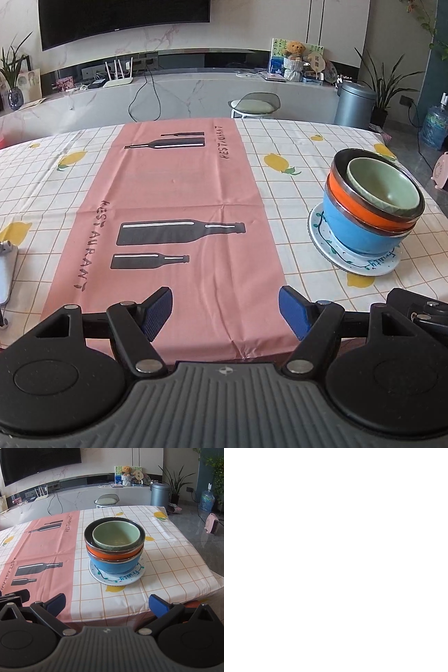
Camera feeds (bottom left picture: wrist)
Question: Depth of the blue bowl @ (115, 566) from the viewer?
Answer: About 246 mm from the camera.

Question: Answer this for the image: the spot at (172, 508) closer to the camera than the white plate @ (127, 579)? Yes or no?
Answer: No.

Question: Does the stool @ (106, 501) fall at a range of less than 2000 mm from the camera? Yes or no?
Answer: Yes.

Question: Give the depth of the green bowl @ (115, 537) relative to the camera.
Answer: About 294 mm from the camera.

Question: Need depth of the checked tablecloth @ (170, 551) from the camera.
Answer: Depth: 381 mm.

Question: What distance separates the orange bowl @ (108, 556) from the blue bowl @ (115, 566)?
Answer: Best guess: 28 mm.

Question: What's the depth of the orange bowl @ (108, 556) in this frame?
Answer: Roughly 229 mm from the viewpoint.

